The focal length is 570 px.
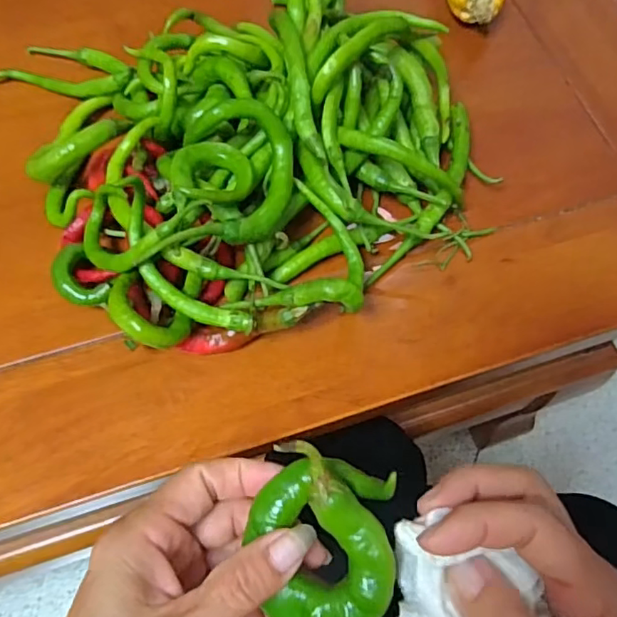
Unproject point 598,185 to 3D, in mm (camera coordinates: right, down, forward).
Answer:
(195, -81, 379)

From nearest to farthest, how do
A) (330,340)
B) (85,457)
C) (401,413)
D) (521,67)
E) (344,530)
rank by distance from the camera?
(344,530) < (85,457) < (330,340) < (521,67) < (401,413)

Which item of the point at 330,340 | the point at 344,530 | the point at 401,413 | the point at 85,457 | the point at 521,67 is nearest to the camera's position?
the point at 344,530

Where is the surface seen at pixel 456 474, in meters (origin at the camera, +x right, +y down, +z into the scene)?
(0.057, 0.064, 0.214)

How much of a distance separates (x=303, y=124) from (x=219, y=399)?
0.528 ft

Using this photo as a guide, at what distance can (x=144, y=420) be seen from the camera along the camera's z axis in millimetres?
308

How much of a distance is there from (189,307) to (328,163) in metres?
0.114

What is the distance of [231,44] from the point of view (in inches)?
14.17

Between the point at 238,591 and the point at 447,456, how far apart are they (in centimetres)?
68.3

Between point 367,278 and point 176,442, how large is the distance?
0.476 ft

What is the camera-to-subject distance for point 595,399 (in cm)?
88.0

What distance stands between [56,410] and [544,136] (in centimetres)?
36.2

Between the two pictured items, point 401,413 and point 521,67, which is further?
point 401,413

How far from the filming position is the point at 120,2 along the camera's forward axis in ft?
1.497

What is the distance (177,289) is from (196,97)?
0.136 m

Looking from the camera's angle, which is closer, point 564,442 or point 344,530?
point 344,530

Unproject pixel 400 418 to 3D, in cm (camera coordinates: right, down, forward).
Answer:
(8.5, 10.2, 51.2)

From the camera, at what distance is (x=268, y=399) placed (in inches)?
12.36

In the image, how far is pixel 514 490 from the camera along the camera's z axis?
212 mm

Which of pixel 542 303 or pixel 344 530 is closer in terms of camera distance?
pixel 344 530

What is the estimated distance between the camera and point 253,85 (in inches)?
13.91

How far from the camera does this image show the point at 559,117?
16.06 inches

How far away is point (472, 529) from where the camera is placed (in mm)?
190
